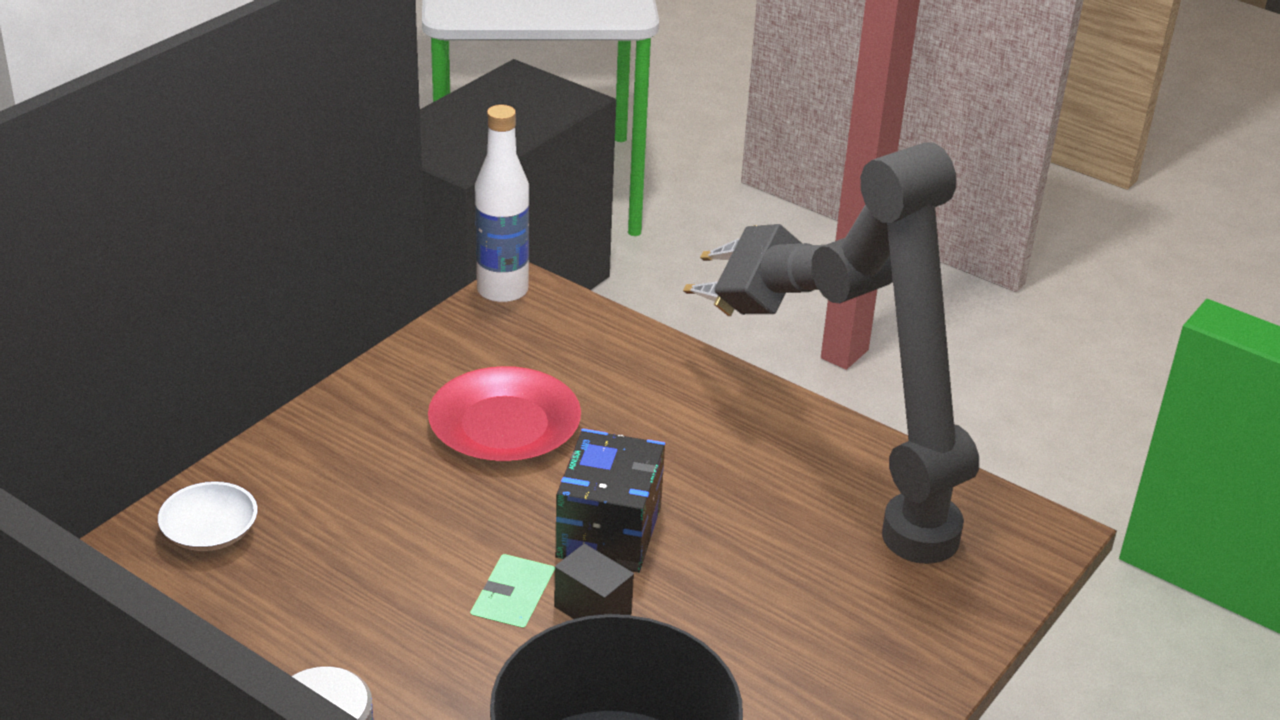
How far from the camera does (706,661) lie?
1.448m

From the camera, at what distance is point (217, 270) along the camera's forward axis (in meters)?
1.928

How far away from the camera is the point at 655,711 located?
1519 millimetres

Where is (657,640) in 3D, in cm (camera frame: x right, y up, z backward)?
(1.5, -23.5, -147.3)

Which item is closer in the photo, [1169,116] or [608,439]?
[608,439]

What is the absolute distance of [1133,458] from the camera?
9.881 ft

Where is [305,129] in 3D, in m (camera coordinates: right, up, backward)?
(-0.372, 0.257, -1.957)

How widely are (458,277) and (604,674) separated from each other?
1.583 m

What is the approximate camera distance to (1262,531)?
2.610 metres

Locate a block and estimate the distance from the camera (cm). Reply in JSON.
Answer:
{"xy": [592, 585], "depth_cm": 158.6}

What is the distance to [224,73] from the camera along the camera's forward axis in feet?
5.975

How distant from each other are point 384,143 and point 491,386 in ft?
1.223

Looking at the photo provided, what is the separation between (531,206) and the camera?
306.9cm

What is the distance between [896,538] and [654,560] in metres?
0.235

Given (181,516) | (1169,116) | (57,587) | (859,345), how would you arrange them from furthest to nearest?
(1169,116) → (859,345) → (181,516) → (57,587)

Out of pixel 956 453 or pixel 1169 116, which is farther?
pixel 1169 116

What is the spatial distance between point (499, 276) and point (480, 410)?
0.212m

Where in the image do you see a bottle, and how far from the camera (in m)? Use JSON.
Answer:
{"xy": [502, 213], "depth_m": 1.962}

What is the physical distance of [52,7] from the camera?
219.2 centimetres
